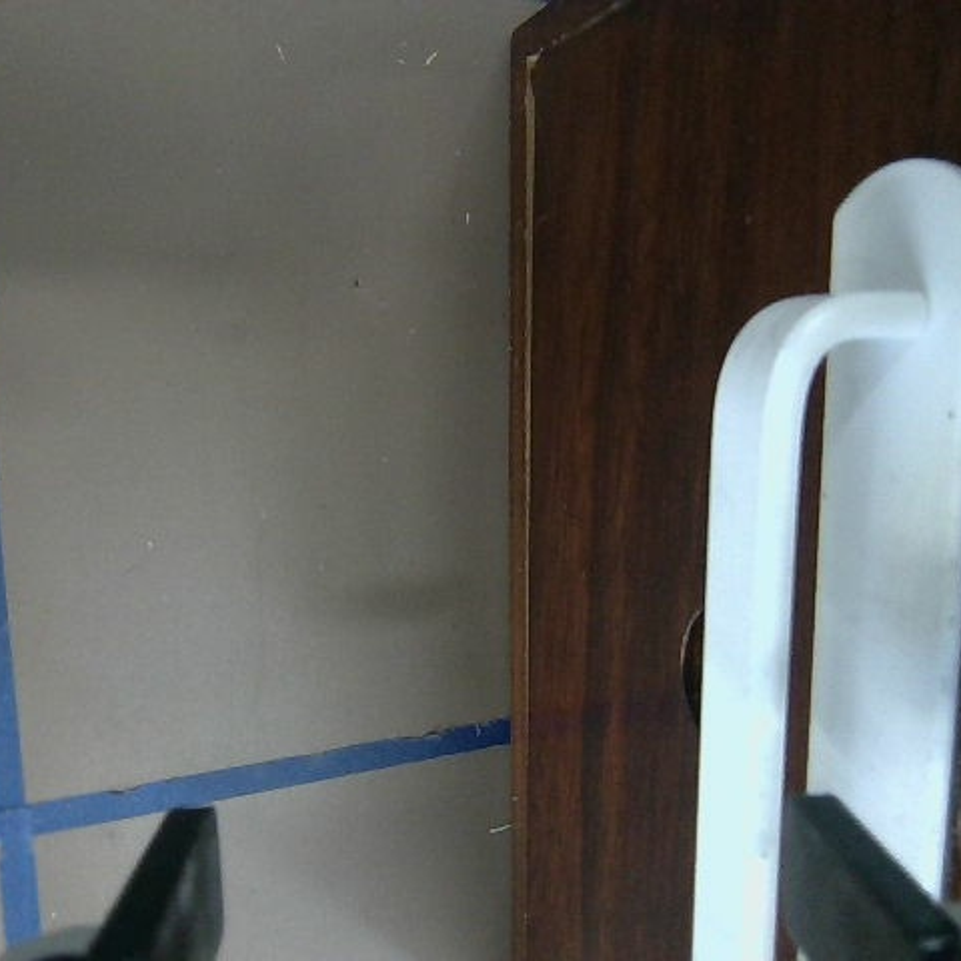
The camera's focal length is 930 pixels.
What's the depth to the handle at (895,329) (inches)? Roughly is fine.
6
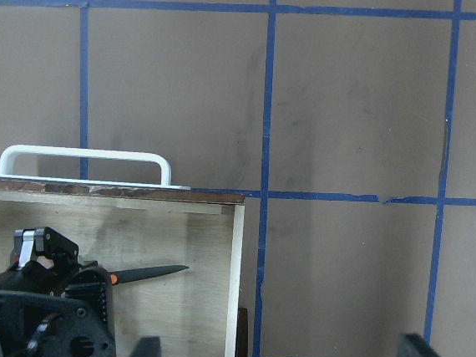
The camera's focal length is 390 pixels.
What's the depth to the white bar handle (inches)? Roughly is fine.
18
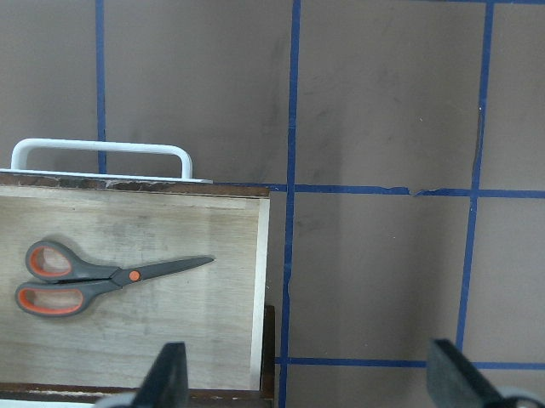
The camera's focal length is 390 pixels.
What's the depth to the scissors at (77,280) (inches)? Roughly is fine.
15
